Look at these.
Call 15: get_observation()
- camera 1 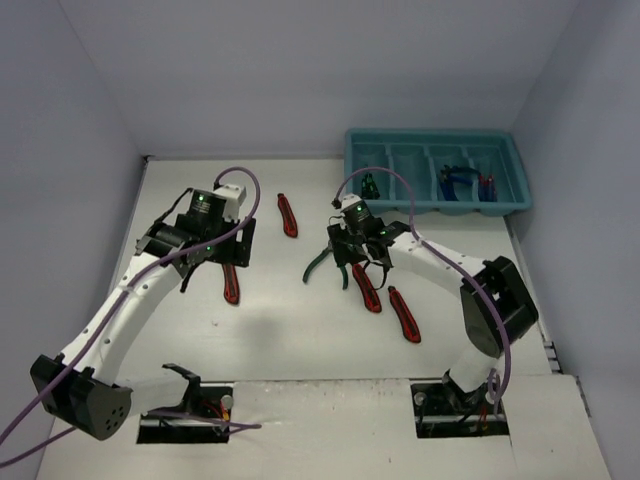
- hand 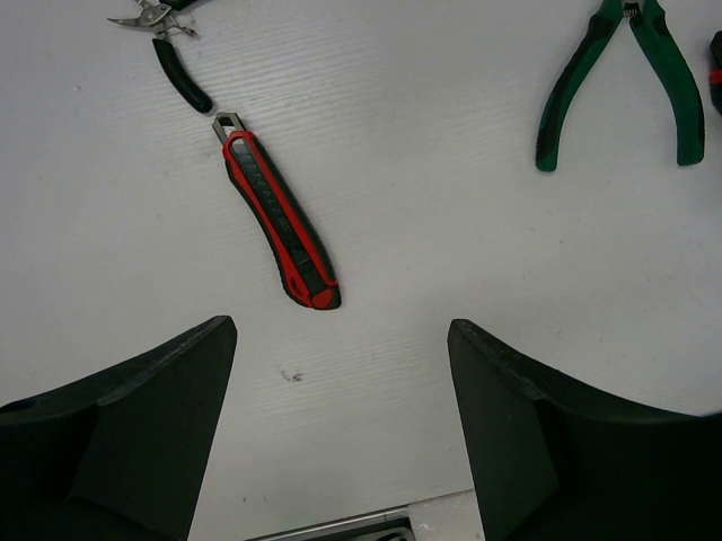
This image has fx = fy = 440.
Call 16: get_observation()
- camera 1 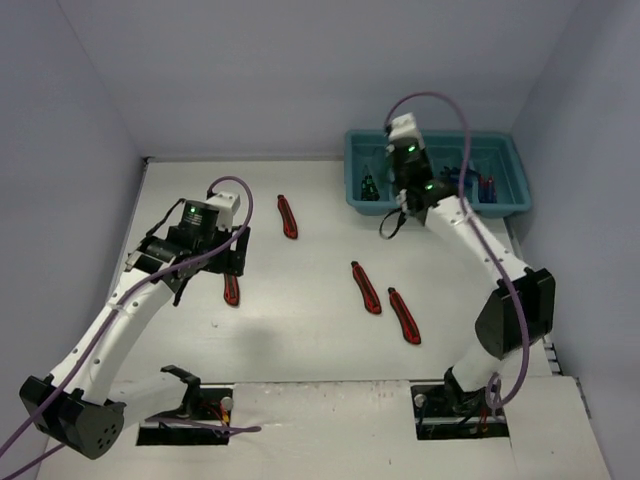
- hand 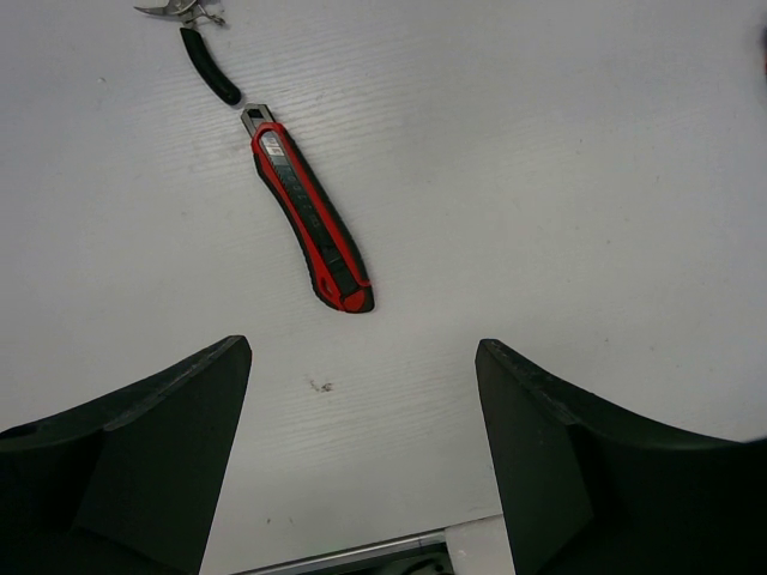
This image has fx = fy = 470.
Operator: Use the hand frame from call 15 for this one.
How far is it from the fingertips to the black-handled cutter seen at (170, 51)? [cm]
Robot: 26.0
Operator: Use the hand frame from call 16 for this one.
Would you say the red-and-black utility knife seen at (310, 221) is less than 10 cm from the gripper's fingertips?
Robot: Nope.
